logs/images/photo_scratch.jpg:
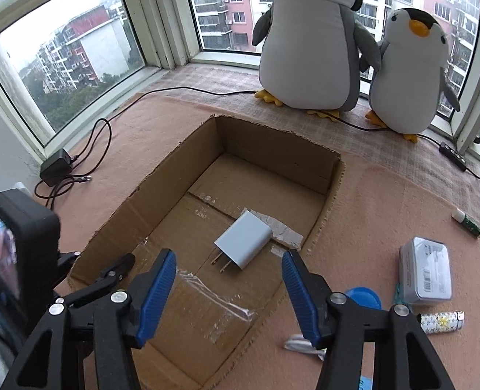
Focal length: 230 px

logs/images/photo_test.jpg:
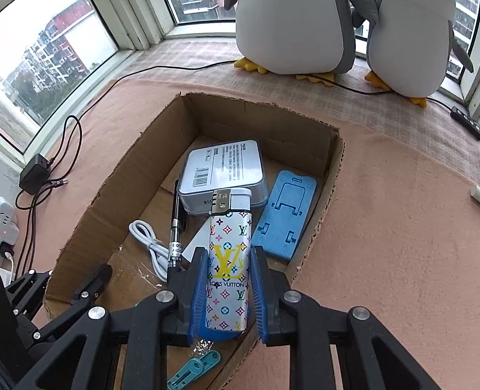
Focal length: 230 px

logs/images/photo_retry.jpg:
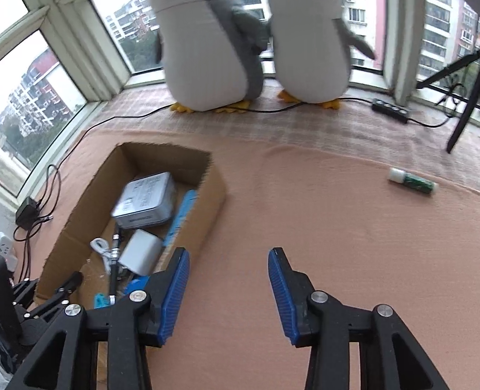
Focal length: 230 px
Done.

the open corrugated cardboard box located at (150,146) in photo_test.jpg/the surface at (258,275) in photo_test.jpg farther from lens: open corrugated cardboard box located at (150,146) in photo_test.jpg
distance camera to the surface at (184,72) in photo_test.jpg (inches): 13.8
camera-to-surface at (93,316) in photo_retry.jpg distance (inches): 2.5
